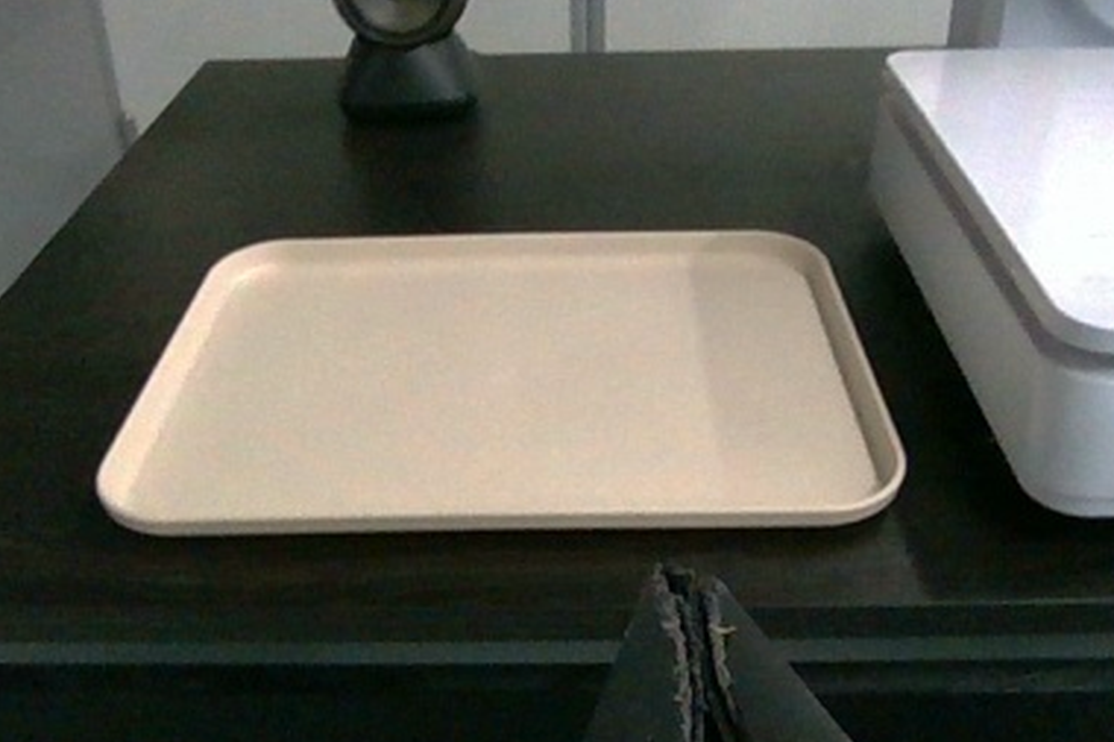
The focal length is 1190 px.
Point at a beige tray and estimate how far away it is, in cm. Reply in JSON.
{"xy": [526, 382], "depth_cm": 51.2}
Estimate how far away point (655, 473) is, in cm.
45.2
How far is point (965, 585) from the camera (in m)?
0.396
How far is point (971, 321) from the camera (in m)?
0.459
